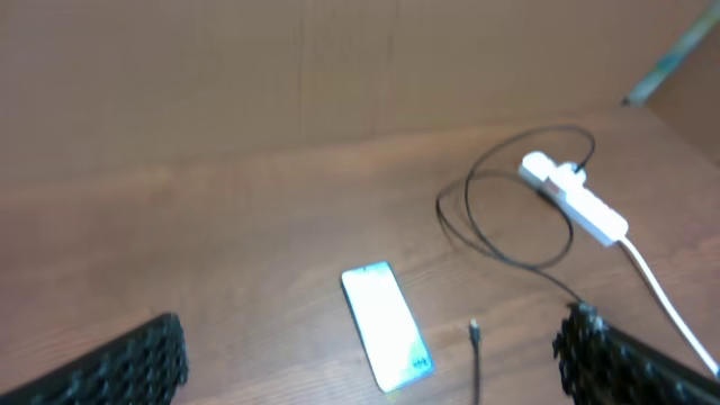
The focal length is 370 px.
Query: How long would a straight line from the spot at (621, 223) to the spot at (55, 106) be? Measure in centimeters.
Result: 88 centimetres
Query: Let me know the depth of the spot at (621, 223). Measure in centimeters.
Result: 62 centimetres
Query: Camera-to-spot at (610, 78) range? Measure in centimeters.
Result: 81 centimetres
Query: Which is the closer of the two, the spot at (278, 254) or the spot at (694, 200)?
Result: the spot at (278, 254)
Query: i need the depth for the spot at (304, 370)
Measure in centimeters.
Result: 44 centimetres
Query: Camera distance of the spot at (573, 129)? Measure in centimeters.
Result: 81 centimetres
